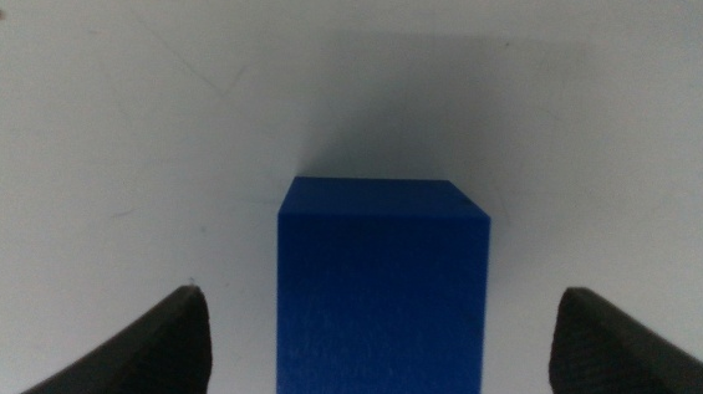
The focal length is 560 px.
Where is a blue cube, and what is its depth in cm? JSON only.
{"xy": [383, 238], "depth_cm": 14.3}
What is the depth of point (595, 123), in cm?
18.1
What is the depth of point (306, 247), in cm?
14.2
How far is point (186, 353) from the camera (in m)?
0.105
